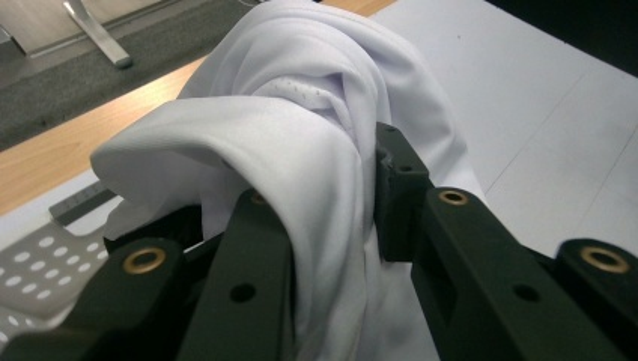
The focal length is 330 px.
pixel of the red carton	No red carton in this image.
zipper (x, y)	Not in view.
farthest of pixel (125, 27) and pixel (39, 325)	pixel (125, 27)
